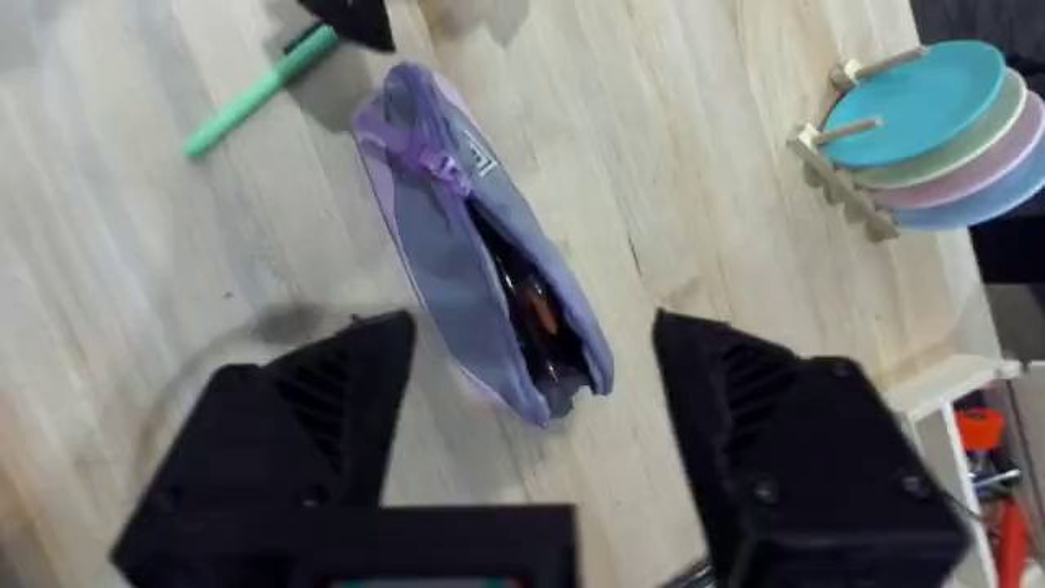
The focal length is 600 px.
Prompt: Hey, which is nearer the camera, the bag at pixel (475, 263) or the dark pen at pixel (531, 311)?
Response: the bag

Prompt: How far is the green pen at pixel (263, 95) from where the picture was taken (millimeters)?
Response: 354mm

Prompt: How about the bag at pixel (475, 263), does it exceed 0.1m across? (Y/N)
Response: N

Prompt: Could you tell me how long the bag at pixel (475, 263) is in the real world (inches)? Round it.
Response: 9in

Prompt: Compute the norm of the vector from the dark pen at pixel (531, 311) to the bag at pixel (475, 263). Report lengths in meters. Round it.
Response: 0.08m

